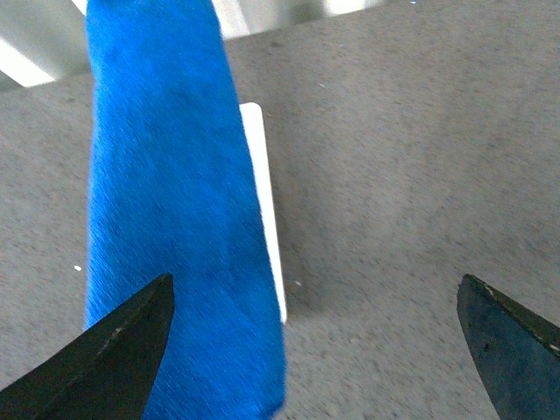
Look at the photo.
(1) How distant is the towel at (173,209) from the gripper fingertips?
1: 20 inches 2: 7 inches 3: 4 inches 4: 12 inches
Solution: 3
